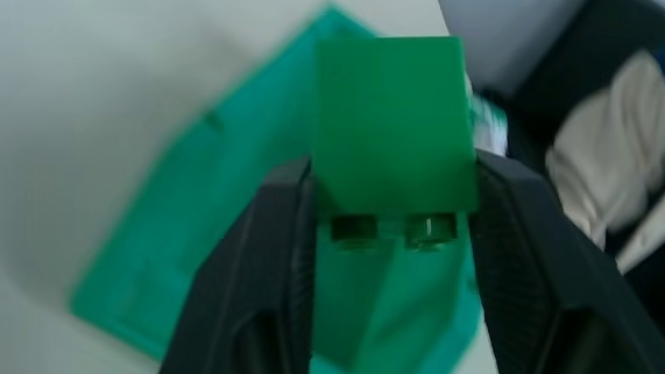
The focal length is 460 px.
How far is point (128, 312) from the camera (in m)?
0.142
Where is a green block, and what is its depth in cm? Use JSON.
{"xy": [394, 126], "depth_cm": 9.1}
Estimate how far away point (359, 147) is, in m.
0.090
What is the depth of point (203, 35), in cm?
32.6
